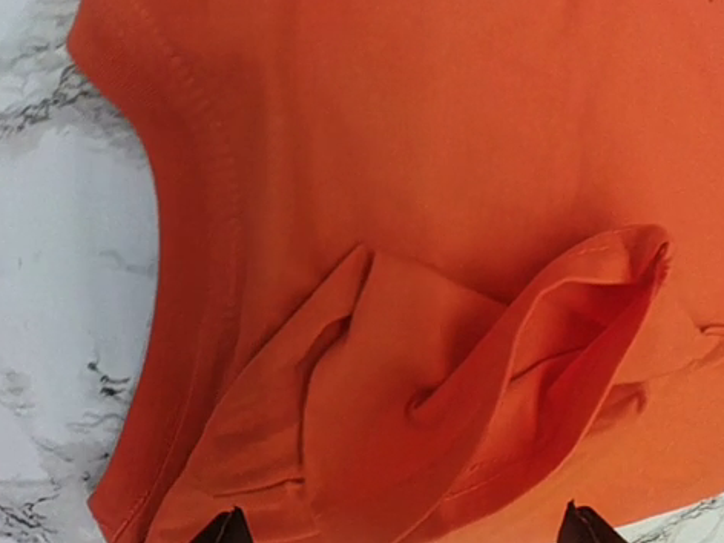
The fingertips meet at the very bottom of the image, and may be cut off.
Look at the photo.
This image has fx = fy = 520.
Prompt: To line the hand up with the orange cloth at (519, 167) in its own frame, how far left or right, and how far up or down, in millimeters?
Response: It's 37 millimeters to the right and 50 millimeters up.

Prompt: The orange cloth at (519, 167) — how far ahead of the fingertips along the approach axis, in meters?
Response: Close to 0.099 meters.

